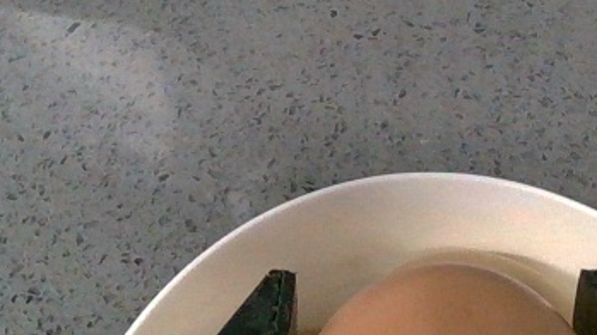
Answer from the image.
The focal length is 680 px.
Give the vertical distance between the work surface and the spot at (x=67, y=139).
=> 0.000 meters
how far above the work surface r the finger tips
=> 0.065 meters
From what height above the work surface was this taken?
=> 0.157 meters
